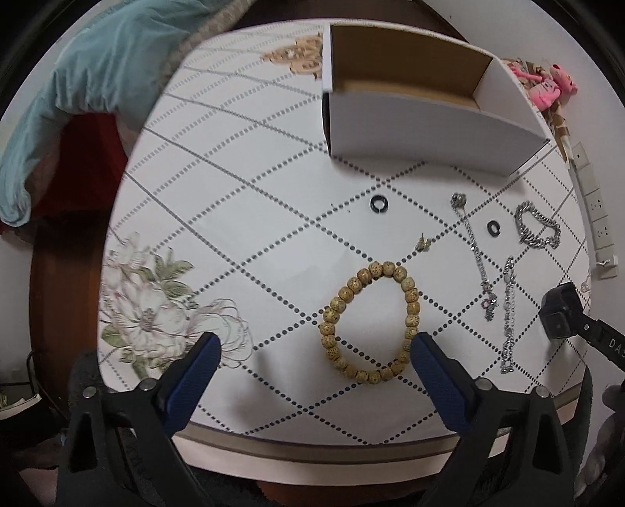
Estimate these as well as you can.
**Question:** Which is closer to the camera if you compare the open white box at (422, 101) and point (395, 357)? Tell me briefly.
**Answer:** the open white box at (422, 101)

**Question:** Which is further off, point (221, 136) or point (356, 119)? Tell me briefly.
**Answer:** Farther: point (221, 136)

**Question:** Point (465, 263) — depth, in cm? A rough figure will do. Tell me briefly.
**Answer:** About 16 centimetres from the camera.

**Question:** Which is farther out, point (447, 355) or point (125, 199)? Answer in a sentence.
**Answer:** The more distant is point (125, 199).

**Question:** Tell me the distance from the camera to point (431, 177). Report lengths in cm. A rough figure will do. Answer in a sentence.
**Answer:** I'd estimate 17 centimetres.

